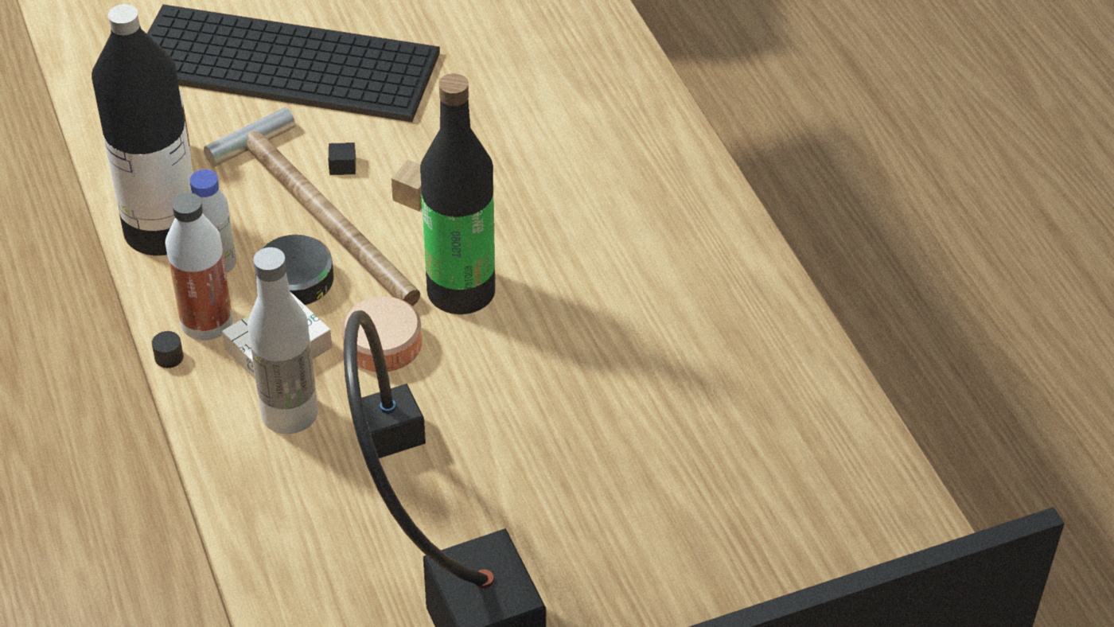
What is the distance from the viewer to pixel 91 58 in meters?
2.587

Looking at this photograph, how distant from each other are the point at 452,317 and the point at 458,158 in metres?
0.221

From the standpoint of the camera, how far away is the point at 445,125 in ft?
7.003

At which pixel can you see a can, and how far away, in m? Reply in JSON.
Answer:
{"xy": [391, 330], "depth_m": 2.241}

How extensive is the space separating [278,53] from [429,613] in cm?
83.6

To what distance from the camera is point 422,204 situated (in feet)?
7.279

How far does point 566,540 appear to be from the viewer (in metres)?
2.101

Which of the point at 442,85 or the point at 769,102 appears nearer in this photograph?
the point at 442,85

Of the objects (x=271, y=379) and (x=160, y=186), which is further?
(x=160, y=186)

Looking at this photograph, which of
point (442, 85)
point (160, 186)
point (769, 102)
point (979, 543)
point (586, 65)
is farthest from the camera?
point (769, 102)

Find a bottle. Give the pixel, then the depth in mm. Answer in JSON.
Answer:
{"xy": [457, 208], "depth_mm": 2185}

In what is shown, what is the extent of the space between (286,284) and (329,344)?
0.702ft

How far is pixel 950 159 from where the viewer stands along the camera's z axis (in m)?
3.561

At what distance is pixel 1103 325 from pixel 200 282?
64.91 inches

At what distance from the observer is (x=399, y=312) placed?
2259 mm

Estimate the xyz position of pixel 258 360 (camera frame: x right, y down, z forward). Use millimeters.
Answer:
(-300, 47, 2117)

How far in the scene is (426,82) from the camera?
100.31 inches

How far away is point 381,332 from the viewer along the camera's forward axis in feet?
7.346

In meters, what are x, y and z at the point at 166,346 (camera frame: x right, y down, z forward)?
(-0.413, 0.035, 2.236)
